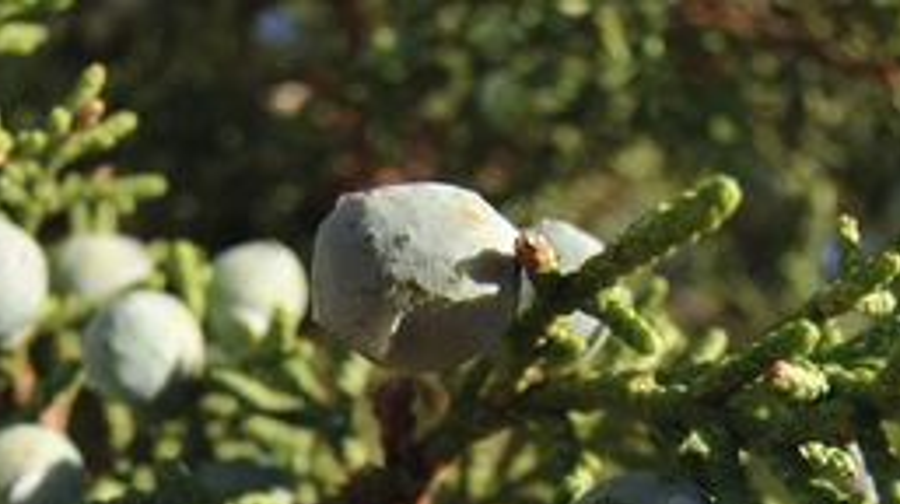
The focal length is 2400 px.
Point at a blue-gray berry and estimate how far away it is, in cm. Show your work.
Pixel: (414, 274)
Opposite edges: (313, 267), (520, 281)
Size in the image = sqrt((520 - 313)^2 + (281 - 267)^2) = 207 px
Real size ≈ 1.0 cm
Depth = focal length * real size / size in the image = 2400 * 1.0 / 207 = 11.6 cm
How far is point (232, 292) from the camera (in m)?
0.16
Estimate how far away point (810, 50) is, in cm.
18.3
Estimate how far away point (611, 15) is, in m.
0.18
